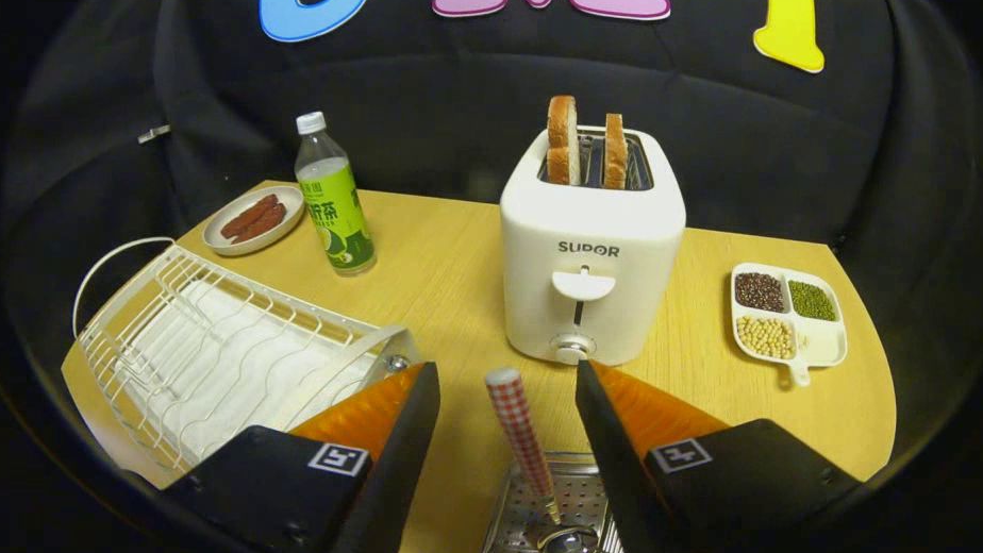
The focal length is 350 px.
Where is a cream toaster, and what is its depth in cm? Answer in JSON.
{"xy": [590, 234], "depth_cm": 18.8}
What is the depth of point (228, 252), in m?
0.390
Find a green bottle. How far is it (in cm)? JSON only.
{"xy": [320, 160], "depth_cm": 30.0}
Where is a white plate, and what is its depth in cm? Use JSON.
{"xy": [287, 195], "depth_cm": 53.4}
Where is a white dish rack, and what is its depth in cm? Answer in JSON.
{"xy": [287, 362], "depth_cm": 25.6}
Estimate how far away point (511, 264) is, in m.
0.222
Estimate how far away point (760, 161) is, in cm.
46.7
